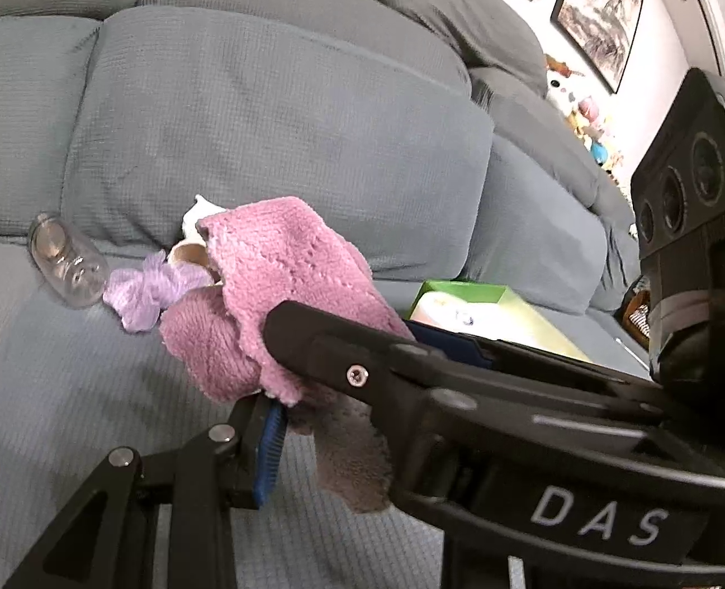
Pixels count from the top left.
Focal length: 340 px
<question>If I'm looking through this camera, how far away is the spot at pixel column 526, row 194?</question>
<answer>65.9 cm</answer>
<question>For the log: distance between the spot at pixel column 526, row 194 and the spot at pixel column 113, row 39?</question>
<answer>79.0 cm</answer>
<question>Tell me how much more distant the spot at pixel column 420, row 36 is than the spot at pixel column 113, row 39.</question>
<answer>29.6 cm</answer>
